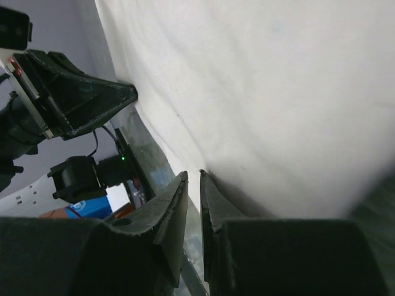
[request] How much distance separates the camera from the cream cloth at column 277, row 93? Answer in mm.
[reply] Around 75 millimeters.
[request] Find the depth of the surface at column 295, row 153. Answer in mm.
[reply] Around 78 millimeters.
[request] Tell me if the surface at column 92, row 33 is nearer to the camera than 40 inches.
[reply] Yes.
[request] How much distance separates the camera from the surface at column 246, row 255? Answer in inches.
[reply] Around 1.4 inches.
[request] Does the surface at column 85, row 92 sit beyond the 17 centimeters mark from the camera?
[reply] Yes.
